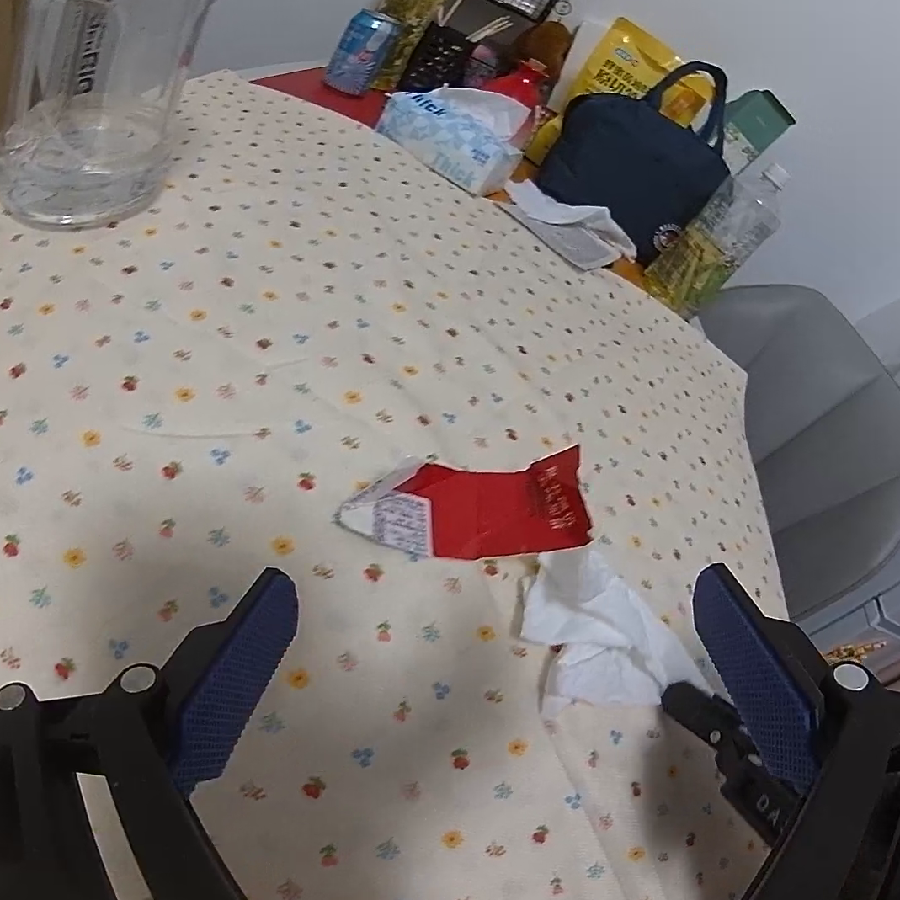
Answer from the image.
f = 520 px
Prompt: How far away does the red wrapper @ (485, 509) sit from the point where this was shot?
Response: I'd estimate 23.4 centimeters.

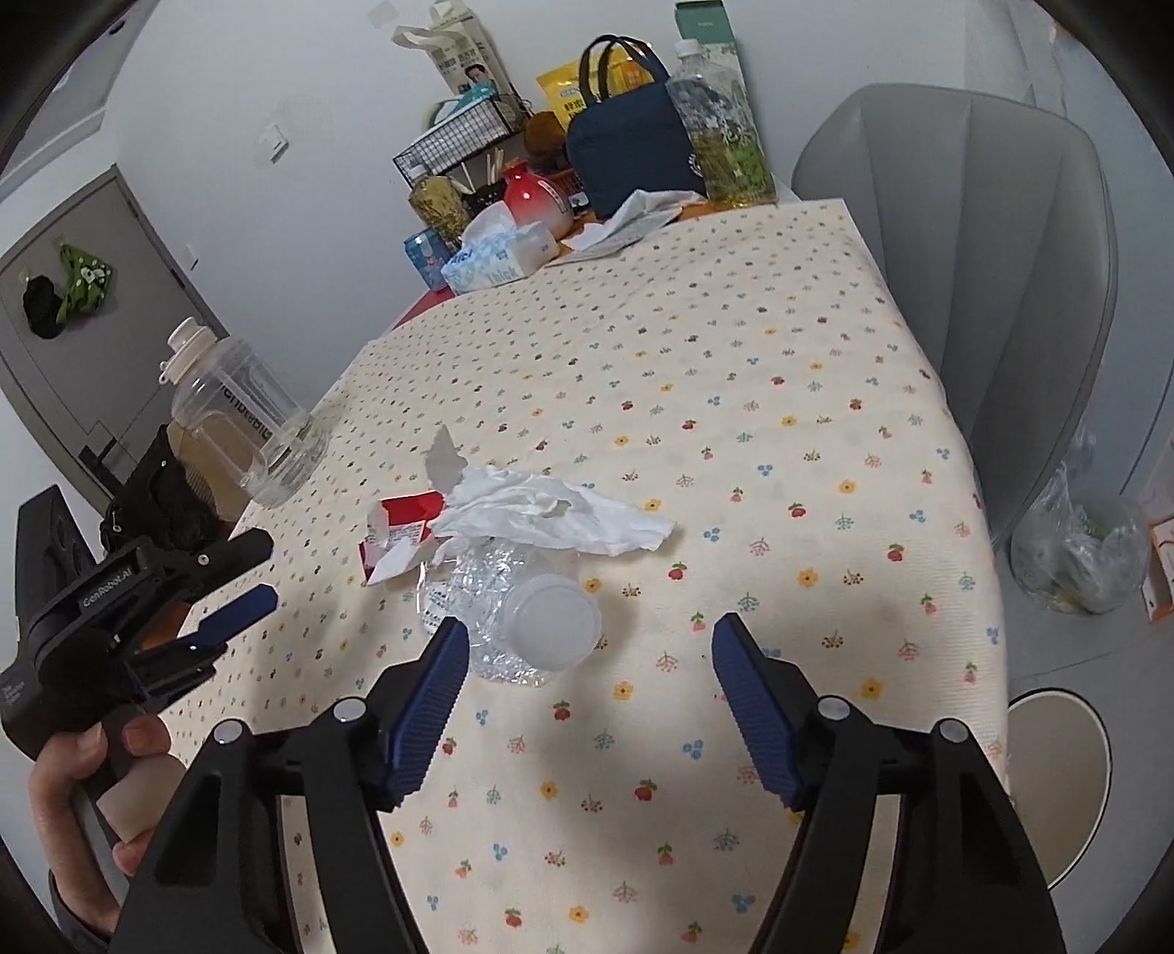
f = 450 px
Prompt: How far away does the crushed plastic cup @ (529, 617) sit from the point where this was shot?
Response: I'd estimate 14.0 centimeters.

